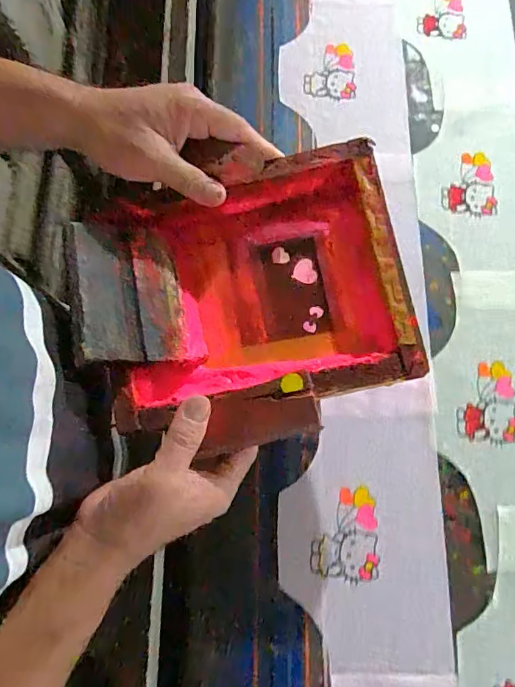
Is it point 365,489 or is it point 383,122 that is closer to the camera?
point 365,489

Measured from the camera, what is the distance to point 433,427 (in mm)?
483

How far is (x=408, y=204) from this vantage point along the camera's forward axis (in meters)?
0.56

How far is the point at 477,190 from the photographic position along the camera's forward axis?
1.847 feet

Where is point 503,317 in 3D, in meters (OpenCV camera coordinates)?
(0.268, -0.029, 0.518)

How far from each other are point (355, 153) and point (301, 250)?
90 mm

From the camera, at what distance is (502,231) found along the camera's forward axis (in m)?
0.55

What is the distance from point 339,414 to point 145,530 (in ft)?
0.77

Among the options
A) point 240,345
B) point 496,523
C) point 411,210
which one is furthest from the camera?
point 411,210

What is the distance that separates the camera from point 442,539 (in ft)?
1.50

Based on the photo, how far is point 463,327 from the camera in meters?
0.52

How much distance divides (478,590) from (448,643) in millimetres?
54

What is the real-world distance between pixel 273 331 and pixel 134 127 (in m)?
0.20

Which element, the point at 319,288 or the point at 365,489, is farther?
the point at 365,489

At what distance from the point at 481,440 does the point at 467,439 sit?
1.6 centimetres

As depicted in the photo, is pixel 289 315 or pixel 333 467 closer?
pixel 289 315

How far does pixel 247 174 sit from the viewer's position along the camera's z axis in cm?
39.9

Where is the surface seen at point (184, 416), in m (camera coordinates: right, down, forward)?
(-0.049, 0.050, 0.330)

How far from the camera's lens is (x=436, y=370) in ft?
1.62

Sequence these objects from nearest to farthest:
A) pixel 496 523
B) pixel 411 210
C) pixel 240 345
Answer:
pixel 240 345 < pixel 496 523 < pixel 411 210

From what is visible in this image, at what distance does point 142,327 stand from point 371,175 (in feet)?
0.74

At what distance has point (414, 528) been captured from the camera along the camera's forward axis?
46.0 centimetres

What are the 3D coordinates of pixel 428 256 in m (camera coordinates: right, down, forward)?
(0.195, -0.099, 0.542)
